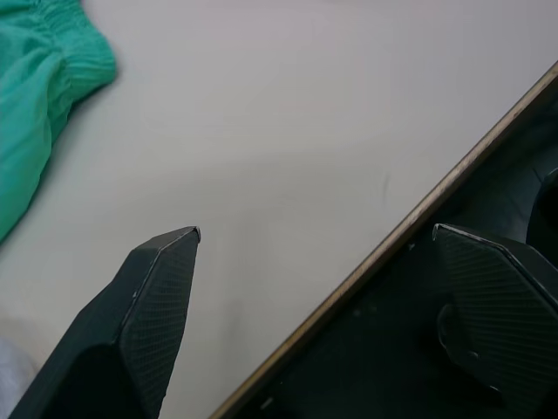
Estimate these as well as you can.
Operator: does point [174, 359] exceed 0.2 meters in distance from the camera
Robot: no
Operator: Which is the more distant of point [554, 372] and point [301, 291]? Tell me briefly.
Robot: Point [301, 291], by depth.
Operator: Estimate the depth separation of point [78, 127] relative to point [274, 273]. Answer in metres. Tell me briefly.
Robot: Point [78, 127] sits 0.081 meters further back.
